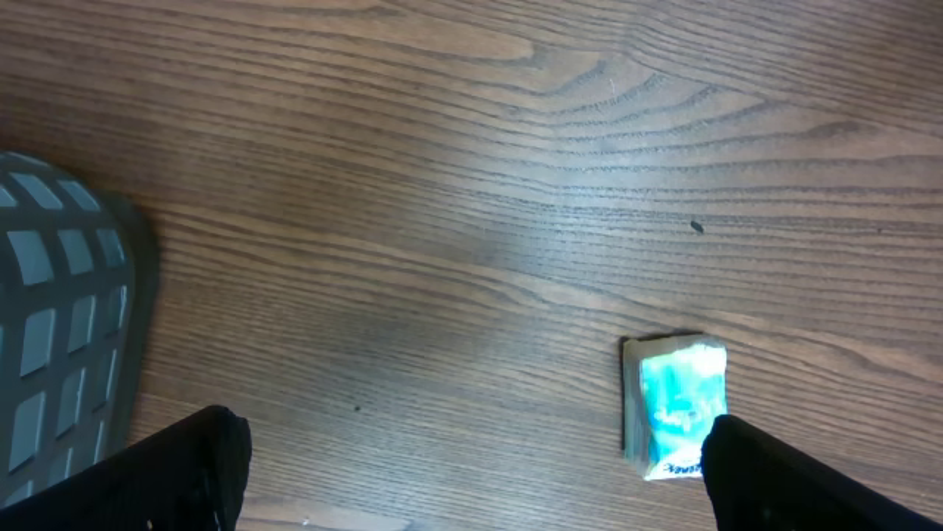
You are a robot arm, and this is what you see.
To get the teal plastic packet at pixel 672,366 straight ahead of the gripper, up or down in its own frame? down
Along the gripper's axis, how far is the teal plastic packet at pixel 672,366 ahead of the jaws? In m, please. 0.131
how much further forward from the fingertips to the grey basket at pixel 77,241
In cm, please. 9.9
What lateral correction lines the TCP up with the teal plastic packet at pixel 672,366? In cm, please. 10.4 right
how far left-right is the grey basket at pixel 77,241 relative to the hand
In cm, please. 15.4 left
